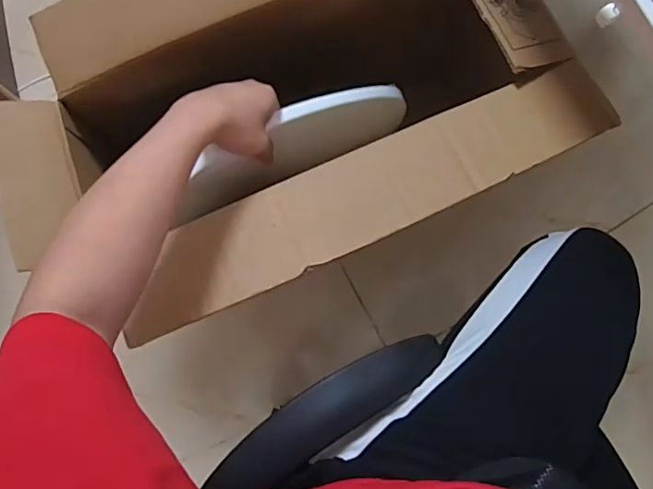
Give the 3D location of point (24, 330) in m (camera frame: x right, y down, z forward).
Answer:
(-0.207, 0.065, 0.346)

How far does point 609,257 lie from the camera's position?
59.9 centimetres

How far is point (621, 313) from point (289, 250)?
378 millimetres

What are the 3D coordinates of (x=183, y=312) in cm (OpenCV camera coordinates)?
(-14.4, 7.0, 55.6)

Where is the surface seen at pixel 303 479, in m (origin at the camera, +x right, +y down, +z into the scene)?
(-0.028, 0.216, 0.491)

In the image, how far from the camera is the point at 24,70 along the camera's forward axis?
46.33 inches

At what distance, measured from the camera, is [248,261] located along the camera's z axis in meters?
0.569

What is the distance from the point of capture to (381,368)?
0.536 m

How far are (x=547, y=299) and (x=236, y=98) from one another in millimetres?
372

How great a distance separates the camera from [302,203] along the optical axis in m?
0.591

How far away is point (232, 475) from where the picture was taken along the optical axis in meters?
0.504

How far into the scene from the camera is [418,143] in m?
0.599

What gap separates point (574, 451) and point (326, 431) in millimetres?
270

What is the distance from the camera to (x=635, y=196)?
1.082 metres

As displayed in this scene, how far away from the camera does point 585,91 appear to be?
59.0cm
